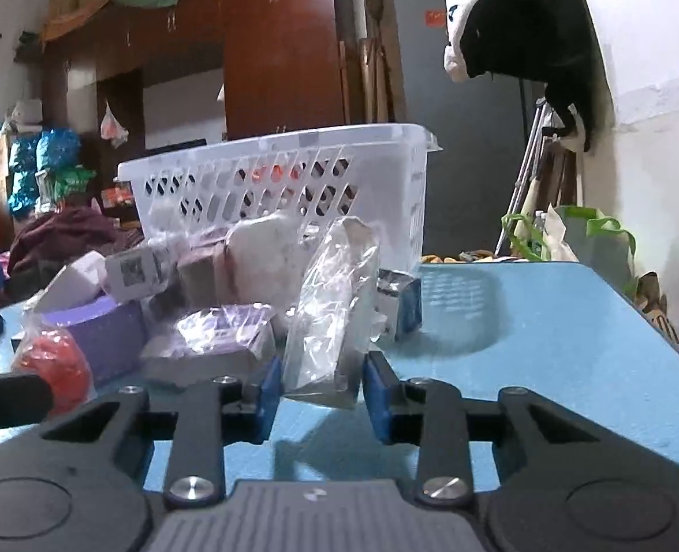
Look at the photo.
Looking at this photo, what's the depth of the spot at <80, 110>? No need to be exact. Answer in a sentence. The spot at <80, 110> sits about 9ft away.
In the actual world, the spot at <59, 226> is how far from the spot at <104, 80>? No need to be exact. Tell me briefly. Close to 7ft.
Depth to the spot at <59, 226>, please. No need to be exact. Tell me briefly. Roughly 4ft.
